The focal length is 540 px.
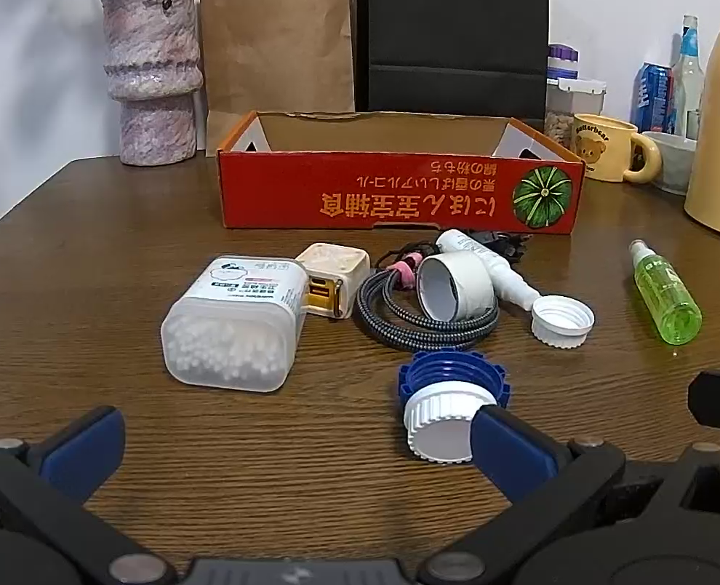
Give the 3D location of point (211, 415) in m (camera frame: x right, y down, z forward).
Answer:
(-0.073, 0.061, 0.257)

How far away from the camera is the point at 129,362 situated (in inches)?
11.44

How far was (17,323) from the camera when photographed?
12.48 inches

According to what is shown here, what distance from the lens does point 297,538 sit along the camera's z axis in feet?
0.638

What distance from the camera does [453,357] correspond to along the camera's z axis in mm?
278

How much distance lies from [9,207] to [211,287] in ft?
2.360

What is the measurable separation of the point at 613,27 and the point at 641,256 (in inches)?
23.80

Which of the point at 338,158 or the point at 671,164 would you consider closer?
the point at 338,158

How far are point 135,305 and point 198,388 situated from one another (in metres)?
0.110

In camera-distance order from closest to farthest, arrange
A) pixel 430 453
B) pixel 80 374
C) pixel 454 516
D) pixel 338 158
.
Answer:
pixel 454 516 < pixel 430 453 < pixel 80 374 < pixel 338 158

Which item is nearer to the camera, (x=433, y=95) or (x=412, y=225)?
(x=412, y=225)

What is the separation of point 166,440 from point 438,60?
1.974ft

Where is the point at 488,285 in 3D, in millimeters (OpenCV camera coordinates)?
(78, -4, 323)

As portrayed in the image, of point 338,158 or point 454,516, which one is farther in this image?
point 338,158

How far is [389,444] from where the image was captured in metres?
0.246

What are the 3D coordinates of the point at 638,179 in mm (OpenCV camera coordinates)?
(385, -149, 662)

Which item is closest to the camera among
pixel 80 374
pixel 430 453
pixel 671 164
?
pixel 430 453

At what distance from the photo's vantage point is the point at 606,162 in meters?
0.673

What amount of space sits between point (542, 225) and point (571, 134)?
0.306 m

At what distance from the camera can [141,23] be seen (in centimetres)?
57.3

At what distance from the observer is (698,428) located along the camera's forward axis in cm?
25.1

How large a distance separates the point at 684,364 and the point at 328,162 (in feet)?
1.040

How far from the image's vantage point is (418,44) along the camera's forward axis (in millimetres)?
653
